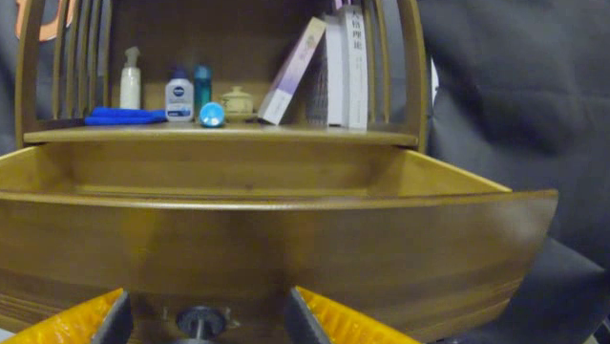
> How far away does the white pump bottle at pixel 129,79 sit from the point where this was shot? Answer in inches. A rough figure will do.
22 inches
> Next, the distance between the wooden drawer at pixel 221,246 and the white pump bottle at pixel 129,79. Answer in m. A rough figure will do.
0.60 metres
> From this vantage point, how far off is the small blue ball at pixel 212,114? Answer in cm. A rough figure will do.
37 centimetres
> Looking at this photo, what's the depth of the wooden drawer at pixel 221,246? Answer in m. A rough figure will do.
0.13 metres
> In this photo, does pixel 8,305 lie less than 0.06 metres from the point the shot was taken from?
no
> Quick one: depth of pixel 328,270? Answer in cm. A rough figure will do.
15 centimetres
